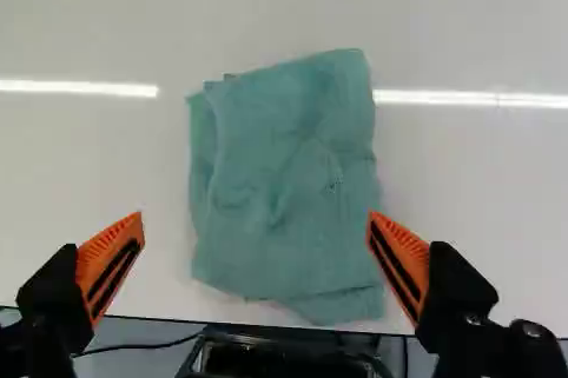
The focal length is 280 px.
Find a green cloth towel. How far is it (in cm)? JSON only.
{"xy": [283, 193], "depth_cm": 25.9}
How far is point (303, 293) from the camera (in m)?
0.241
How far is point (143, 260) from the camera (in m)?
0.276
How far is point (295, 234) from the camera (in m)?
0.249
